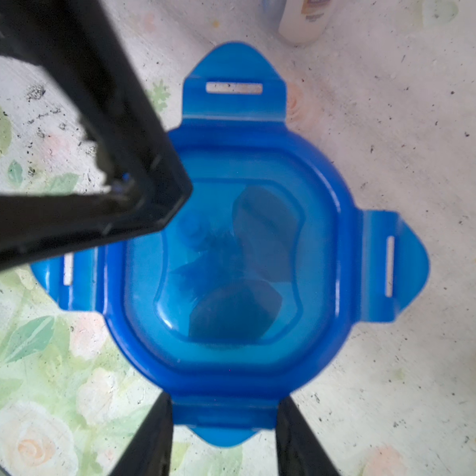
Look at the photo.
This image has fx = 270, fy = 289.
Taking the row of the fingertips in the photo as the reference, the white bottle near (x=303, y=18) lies above it.
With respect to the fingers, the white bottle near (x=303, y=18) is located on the right.
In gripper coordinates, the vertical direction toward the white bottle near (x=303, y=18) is up.
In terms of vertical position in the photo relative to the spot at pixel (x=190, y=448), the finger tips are further up.
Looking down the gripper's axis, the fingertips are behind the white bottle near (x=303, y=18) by 21 centimeters.
